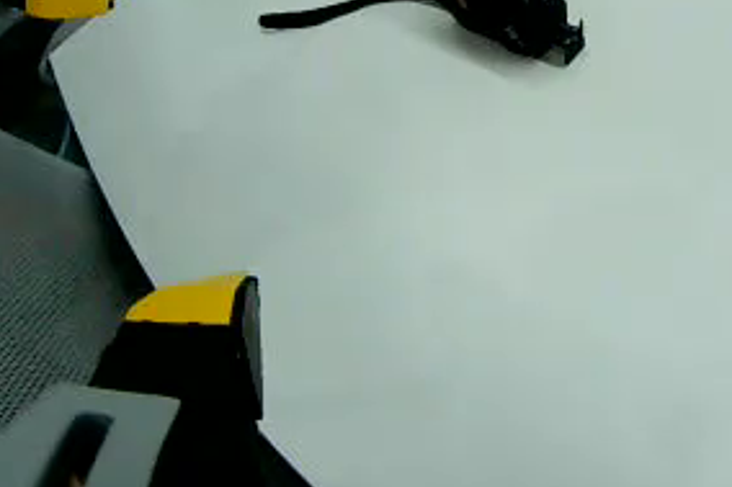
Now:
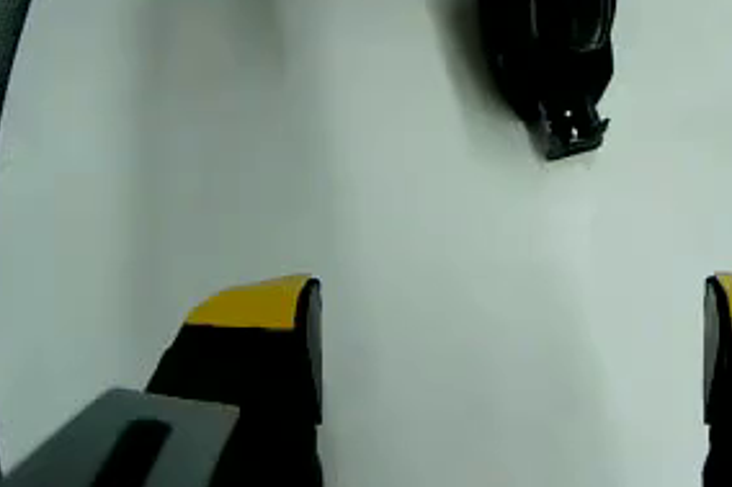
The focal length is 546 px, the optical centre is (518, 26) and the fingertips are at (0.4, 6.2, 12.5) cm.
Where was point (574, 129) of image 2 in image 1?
[567, 39]
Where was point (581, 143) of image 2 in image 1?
[575, 43]
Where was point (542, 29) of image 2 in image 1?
out of view
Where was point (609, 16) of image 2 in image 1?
out of view
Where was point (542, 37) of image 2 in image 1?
[530, 0]
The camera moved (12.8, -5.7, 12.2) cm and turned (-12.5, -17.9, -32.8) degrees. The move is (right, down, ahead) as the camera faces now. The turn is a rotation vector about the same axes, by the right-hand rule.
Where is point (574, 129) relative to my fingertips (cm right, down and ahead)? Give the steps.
In image 1: (567, 39)
Lens distortion: small
With the camera's turn undone = (567, 39) rotated by (12.5, 17.9, 32.8) degrees = (761, -1)
Parallax in x = 761 - 574 = 187 px
Pixels from centre = 761 - 518 = 243 px
Depth = (focal length * move right - pixels from centre * move ahead) / parallax = (546 * 12.8 - 243 * 12.2) / 187 = (6988.8 - 2964.6) / 187 = 4024.2 / 187 = 21.5 cm
Right of the camera = (x - centre x) * depth / focal length = (574 - 518) * 21.5 / 546 = 2.2 cm
Down from the camera = (y - centre y) * depth / focal length = (129 - 26) * 21.5 / 546 = 4.1 cm
From the fingertips = (right, down, depth) - fingertips = (2.2, 4.1, 21.5) - (0.4, 6.2, 12.5) = (1.8, -2.1, 9.0) cm
Between the fingers? no
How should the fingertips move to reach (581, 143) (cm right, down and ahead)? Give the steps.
In image 1: (575, 43)
Lens distortion: small
With the camera's turn undone = (575, 43) rotated by (12.5, 17.9, 32.8) degrees = (766, 7)
Parallax in x = 766 - 581 = 185 px
Pixels from centre = 766 - 518 = 248 px
Depth = (focal length * move right - pixels from centre * move ahead) / parallax = (546 * 12.8 - 248 * 12.2) / 185 = (6988.8 - 3025.6) / 185 = 3963.2 / 185 = 21.4 cm
Right of the camera = (x - centre x) * depth / focal length = (581 - 518) * 21.4 / 546 = 2.5 cm
Down from the camera = (y - centre y) * depth / focal length = (143 - 26) * 21.4 / 546 = 4.6 cm
From the fingertips = (right, down, depth) - fingertips = (2.5, 4.6, 21.4) - (0.4, 6.2, 12.5) = (2.1, -1.6, 8.9) cm
Between the fingers? no
